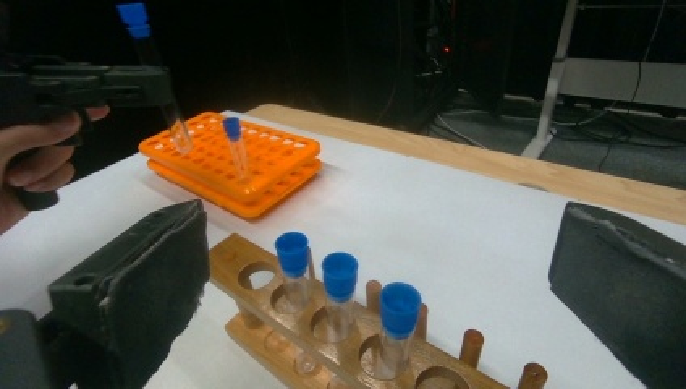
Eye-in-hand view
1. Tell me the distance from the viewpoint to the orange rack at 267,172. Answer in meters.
About 0.39 m.
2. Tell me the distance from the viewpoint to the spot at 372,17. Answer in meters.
About 1.45 m.
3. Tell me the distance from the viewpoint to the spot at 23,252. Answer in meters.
About 0.39 m.
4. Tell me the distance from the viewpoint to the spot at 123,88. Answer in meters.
About 0.25 m.
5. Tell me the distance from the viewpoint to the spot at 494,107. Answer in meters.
About 1.62 m.
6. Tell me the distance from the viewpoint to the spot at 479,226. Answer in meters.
About 0.35 m.
